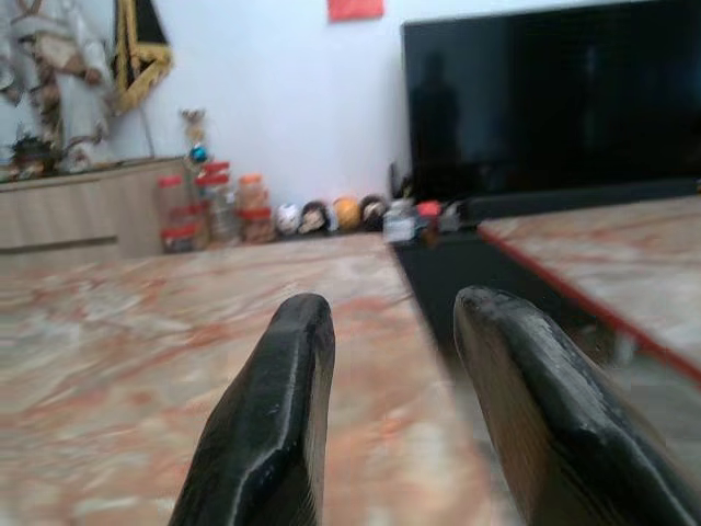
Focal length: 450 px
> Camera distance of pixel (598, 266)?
56 cm
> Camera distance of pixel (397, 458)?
27 cm
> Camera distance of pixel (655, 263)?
55 cm
